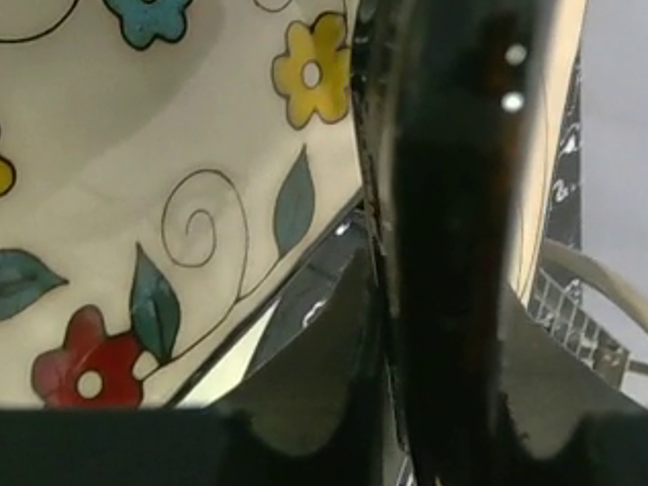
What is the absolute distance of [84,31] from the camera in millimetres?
233

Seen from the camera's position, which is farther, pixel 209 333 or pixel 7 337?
pixel 209 333

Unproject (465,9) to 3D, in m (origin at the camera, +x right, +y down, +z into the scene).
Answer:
(0.013, -0.022, 0.072)

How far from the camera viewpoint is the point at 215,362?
11.64 inches

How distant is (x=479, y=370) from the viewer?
0.089 meters

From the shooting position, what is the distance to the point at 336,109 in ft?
1.083

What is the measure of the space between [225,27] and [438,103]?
0.701ft

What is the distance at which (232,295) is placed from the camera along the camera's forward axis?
29.9 centimetres

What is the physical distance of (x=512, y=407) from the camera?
3.02 inches

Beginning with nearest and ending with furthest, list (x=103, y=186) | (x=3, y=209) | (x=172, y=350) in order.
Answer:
(x=3, y=209) < (x=103, y=186) < (x=172, y=350)

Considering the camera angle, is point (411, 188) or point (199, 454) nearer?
point (199, 454)

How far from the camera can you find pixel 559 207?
0.673 meters

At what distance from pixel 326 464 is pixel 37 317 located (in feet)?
0.628

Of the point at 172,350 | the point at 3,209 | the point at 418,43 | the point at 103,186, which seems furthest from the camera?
the point at 172,350

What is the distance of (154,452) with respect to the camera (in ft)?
0.127

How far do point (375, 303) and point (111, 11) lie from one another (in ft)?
0.537

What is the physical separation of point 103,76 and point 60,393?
9.4 centimetres

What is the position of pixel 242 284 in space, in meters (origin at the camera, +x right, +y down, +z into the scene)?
(-0.029, 0.015, 0.302)

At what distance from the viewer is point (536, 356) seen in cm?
9.1

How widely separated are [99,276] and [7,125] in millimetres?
55

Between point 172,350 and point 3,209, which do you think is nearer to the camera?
point 3,209

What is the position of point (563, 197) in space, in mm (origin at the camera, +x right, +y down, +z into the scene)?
(209, -40, 678)
